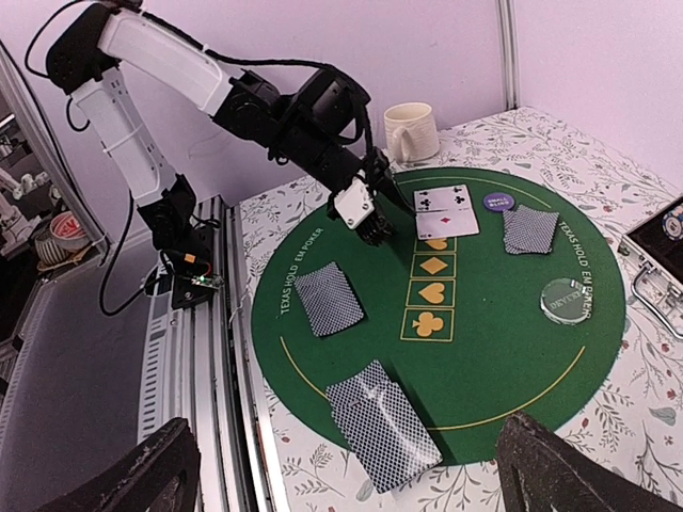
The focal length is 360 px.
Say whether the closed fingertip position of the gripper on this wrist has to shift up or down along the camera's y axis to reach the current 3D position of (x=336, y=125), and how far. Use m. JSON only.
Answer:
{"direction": "up", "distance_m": 0.199}

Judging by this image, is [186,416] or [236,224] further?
[236,224]

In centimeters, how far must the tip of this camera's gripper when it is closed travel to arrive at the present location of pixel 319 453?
25.4

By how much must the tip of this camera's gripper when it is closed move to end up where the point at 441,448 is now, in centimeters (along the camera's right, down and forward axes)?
(8.5, 11.9, 18.8)

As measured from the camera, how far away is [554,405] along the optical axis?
0.28m

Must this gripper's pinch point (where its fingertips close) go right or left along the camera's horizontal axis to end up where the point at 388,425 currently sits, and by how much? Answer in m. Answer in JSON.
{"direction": "right", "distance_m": 0.039}

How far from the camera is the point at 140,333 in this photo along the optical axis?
484mm

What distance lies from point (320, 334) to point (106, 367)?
340 mm

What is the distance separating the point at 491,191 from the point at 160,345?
54.3 centimetres

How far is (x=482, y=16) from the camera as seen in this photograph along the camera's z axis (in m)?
0.65

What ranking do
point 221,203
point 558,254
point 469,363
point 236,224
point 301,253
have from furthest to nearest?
point 221,203 > point 236,224 > point 301,253 > point 558,254 > point 469,363

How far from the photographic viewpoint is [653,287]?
322mm

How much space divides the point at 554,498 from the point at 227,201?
78.8 centimetres

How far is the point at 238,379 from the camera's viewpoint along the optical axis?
15.53 inches

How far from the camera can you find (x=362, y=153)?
75.0cm

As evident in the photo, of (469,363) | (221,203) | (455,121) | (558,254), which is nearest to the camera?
(469,363)

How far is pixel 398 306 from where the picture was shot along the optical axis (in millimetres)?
414

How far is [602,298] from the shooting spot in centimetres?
34.1

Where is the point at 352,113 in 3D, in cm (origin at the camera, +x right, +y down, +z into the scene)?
(1.1, -15.8, 39.0)

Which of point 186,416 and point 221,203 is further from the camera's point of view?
point 221,203

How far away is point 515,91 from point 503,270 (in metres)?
0.59

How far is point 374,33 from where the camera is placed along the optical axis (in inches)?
24.98

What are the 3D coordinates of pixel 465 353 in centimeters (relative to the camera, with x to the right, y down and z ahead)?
(12.5, 10.2, 34.7)

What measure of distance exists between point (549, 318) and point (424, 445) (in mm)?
195

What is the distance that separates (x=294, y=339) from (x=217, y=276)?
180 millimetres

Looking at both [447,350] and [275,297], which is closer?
[447,350]

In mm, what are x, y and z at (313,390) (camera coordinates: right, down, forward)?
(-31, 142, 358)
